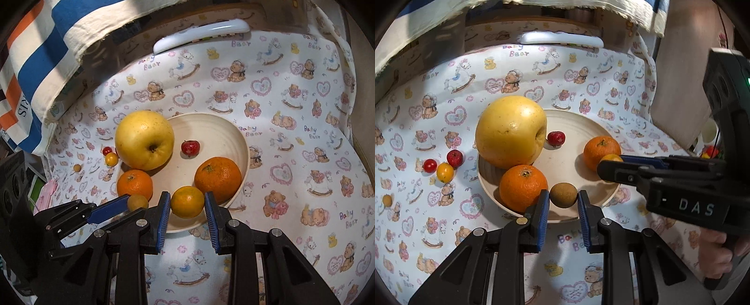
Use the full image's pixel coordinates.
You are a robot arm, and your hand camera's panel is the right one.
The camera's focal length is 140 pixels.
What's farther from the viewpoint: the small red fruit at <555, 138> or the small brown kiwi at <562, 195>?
I think the small red fruit.

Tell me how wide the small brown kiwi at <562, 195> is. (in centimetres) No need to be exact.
About 2 cm across.

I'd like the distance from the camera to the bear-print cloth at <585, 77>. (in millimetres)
It's about 247 mm away.

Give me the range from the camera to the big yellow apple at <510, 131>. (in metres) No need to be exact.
It's about 0.13 m away.

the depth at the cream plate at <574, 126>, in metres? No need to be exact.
Roughly 0.25 m from the viewpoint.

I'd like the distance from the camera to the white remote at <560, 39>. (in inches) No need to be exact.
It's 6 in away.

